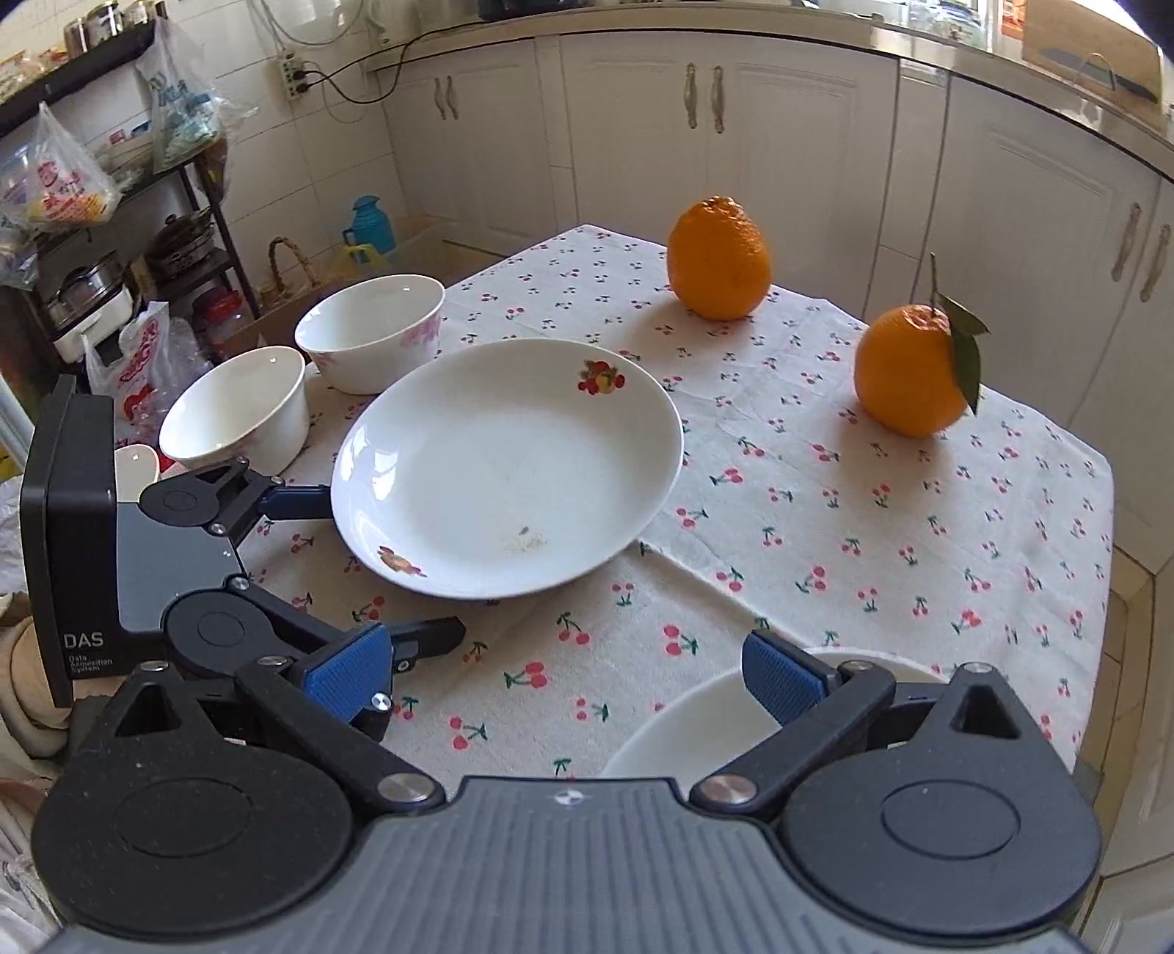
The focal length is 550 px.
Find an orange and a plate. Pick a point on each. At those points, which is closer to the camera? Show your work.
Orange: at (719, 260), depth ≈ 34.5 cm
Plate: at (507, 468), depth ≈ 30.5 cm
Comparison: 30.5 < 34.5
Closer to the camera: plate
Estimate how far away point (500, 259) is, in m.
1.570
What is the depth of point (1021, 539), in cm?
23.7
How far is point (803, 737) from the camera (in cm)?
6.7
